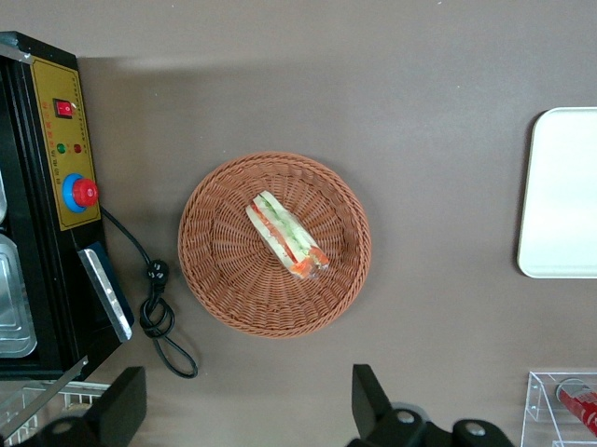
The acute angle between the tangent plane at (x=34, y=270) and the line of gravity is 86 degrees.
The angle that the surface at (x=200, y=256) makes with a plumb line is 34 degrees.
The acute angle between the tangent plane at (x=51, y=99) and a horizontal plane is 87 degrees.
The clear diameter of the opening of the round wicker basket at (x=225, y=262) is 11 inches.
